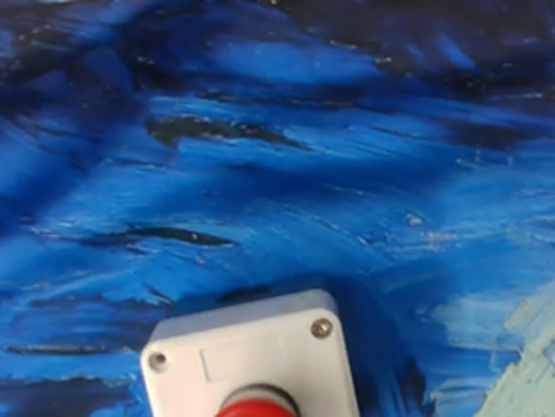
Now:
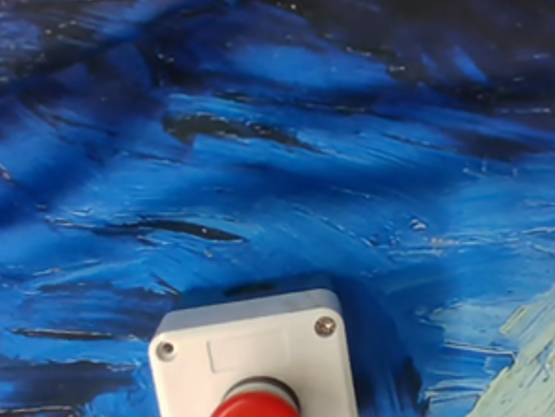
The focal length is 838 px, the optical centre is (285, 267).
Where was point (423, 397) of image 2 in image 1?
[429, 398]
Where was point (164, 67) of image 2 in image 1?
[145, 70]
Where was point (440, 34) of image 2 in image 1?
[426, 23]
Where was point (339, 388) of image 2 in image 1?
[340, 392]
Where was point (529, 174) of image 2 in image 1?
[525, 162]
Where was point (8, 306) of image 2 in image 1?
out of view
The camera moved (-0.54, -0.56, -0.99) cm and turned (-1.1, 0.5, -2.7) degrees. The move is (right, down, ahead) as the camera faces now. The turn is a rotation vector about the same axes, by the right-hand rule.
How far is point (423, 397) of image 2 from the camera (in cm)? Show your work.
Same point in image 1: (429, 398)
Lens distortion: small
With the camera's turn undone = (429, 398) rotated by (1.1, -0.5, 2.7) degrees = (415, 388)
Disparity in y = 388 - 397 = -9 px, too small to triangulate
Estimated depth: about 37.5 cm
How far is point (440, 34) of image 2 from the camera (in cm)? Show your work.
Same point in image 1: (426, 23)
Lens distortion: small
With the camera's turn undone = (426, 23) rotated by (1.1, -0.5, 2.7) degrees = (431, 13)
Disparity in y = 13 - 34 = -21 px
Pixels from centre = 13 - 267 = -254 px
Depth = (focal length * move down - pixels from centre * move ahead) / disparity = (838 * (-0.56) - (-254) * (-0.99)) / (-21) = (-469.28 - 251.46) / (-21) = -720.74 / (-21) = 34.3 cm
